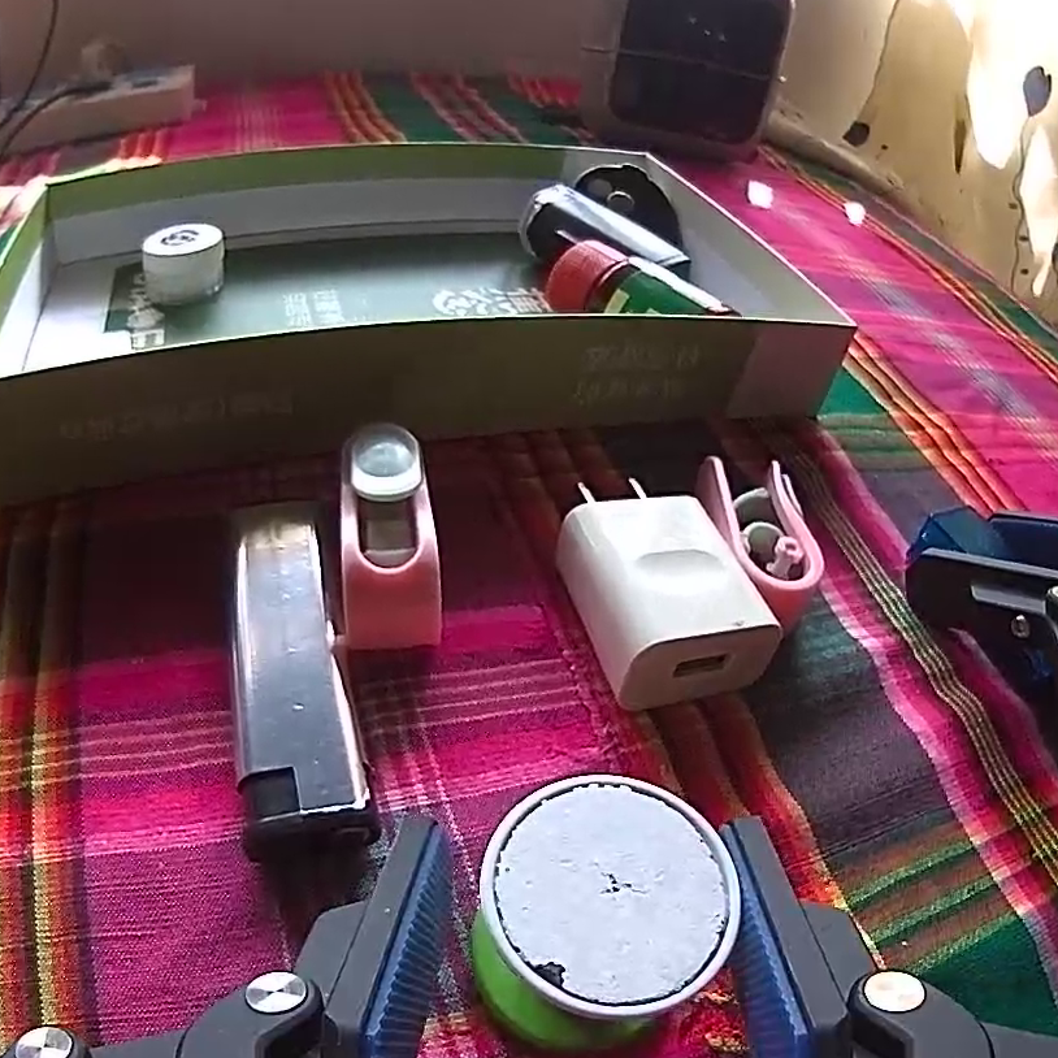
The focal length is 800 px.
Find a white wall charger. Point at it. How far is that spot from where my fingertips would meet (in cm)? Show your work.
Where the fingertips would meet: pixel (574, 841), depth: about 13.1 cm
White wall charger: pixel (676, 625), depth: about 14.4 cm
Ahead = object depth - fingertip depth = 14.4 - 13.1 = 1.3 cm
Right of the fingertips: about 1.8 cm
Down from the fingertips: about -3.6 cm
Total distance = sqrt(ahead^2 + right^2 + down^2) = sqrt(1.3^2 + 1.8^2 + (-3.6)^2) = 4.2 cm
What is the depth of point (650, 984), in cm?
9.1
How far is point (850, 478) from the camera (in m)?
0.223
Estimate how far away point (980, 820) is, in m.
0.154
